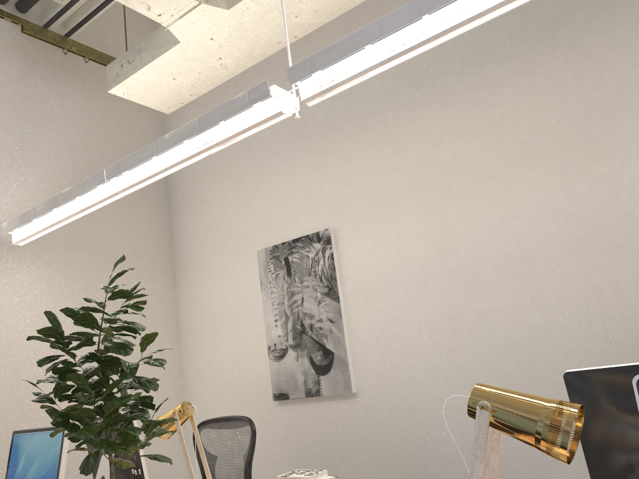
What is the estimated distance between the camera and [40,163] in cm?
431

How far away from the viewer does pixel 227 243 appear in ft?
15.6

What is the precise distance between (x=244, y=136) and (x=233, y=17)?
71 cm

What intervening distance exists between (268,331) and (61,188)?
201 centimetres

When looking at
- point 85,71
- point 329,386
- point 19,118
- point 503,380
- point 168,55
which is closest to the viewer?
point 168,55

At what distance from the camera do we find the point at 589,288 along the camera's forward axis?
303cm

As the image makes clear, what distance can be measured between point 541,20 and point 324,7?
1.42 metres

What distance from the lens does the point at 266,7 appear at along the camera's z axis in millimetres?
2751

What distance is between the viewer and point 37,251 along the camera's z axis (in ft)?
13.5

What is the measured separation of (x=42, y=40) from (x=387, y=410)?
3828 mm

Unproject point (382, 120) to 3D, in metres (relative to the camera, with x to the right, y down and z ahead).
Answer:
(0.45, -0.91, 3.94)

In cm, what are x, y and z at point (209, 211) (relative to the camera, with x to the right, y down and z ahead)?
(-97, -32, 492)

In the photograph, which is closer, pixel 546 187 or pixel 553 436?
pixel 553 436

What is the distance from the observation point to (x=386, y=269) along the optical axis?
379 cm

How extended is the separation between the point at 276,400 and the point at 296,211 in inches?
57.2

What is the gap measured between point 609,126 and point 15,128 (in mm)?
4095

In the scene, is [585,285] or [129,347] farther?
[585,285]

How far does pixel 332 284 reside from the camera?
157 inches

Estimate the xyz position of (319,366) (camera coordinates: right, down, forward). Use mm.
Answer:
(-2, 853, 3984)

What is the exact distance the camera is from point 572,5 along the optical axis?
3234mm

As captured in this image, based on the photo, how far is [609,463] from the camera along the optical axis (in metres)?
1.66

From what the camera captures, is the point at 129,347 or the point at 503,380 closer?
the point at 129,347

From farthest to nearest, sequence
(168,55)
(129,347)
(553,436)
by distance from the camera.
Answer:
(168,55) > (129,347) > (553,436)
